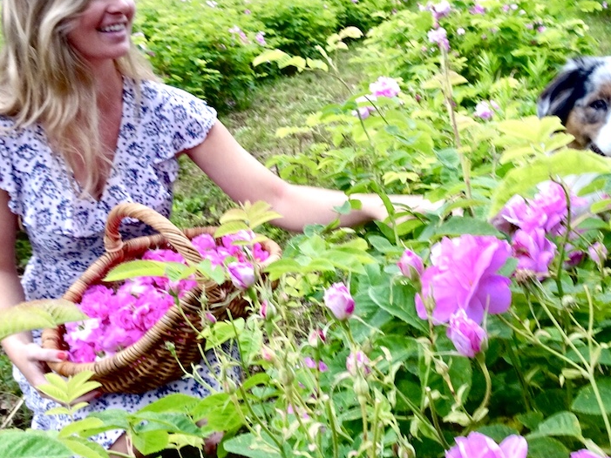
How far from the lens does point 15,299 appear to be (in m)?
2.18

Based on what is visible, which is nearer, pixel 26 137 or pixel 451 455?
pixel 451 455

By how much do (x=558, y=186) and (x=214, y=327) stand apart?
1.93ft

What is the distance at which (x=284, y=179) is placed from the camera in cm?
225

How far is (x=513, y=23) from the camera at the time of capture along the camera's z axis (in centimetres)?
413

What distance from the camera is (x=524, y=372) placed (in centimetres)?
81

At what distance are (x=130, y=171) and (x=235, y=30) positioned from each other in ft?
13.8

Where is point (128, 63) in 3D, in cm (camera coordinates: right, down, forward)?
(-62, -58, 236)

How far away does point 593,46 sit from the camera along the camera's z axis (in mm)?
4530

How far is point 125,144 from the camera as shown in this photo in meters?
2.27

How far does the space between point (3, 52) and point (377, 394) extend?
6.79 ft

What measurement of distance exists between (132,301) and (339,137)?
2.53 feet

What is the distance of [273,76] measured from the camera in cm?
713

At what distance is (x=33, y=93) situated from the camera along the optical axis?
2136 millimetres

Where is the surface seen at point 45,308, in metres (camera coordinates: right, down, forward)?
(-0.22, 0.07, 0.58)

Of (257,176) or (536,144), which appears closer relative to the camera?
(536,144)

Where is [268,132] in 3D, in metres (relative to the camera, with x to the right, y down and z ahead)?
(-0.28, -0.75, 5.18)

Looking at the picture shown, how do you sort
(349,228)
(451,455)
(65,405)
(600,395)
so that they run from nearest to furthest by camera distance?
1. (451,455)
2. (600,395)
3. (65,405)
4. (349,228)

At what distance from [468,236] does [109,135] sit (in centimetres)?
184

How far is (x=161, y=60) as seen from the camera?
541 centimetres

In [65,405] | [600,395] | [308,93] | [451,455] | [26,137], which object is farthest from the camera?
[308,93]

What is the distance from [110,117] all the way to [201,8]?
584cm

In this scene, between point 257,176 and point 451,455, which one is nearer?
point 451,455
